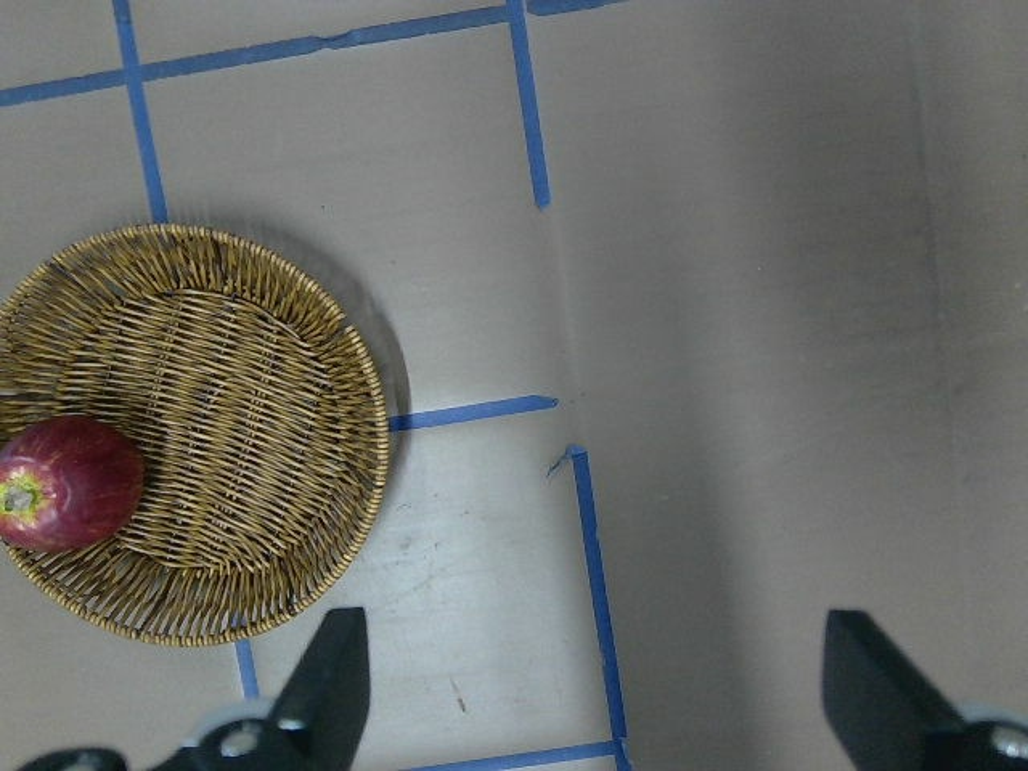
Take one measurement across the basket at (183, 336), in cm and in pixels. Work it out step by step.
Physical size ≈ 25.2 cm
Opposite edges: (194, 227), (194, 644)
Size in pixels = 644 − 227 = 417 px
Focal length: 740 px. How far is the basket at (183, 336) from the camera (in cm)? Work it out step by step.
Depth = focal length × physical size ÷ size in pixels = 740 × 25.2 ÷ 417 = 44.7 cm
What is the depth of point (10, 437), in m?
0.453
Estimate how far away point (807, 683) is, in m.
0.486
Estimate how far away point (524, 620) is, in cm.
48.2
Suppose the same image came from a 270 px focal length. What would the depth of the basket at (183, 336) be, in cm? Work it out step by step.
Depth = focal length × physical size ÷ size in pixels = 270 × 25.2 ÷ 417 = 16.3 cm
